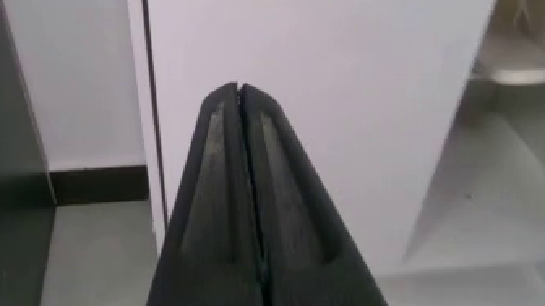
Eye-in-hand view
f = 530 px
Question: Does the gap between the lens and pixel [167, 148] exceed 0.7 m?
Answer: No.

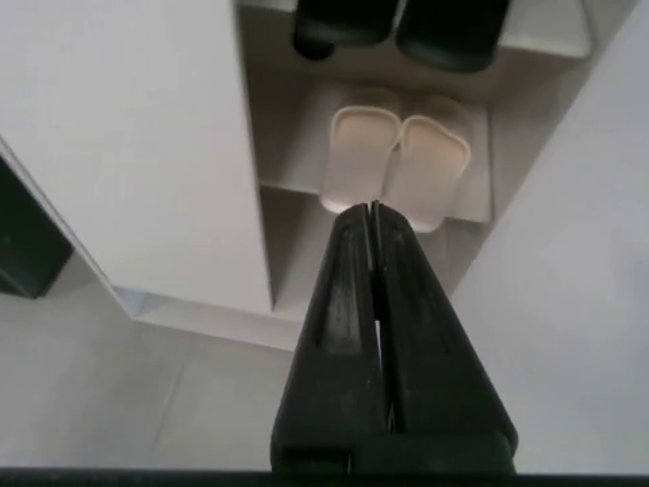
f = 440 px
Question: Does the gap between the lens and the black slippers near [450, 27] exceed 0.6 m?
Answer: No.

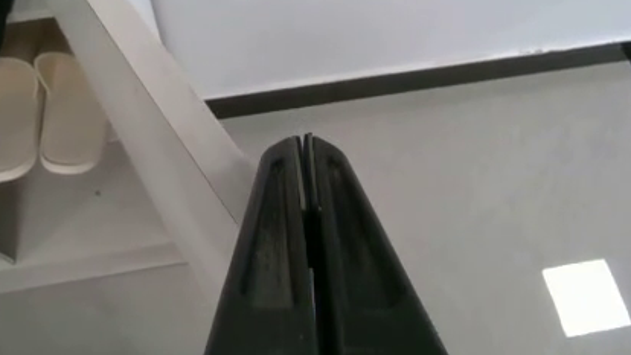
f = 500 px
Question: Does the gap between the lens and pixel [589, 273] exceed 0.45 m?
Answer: Yes.

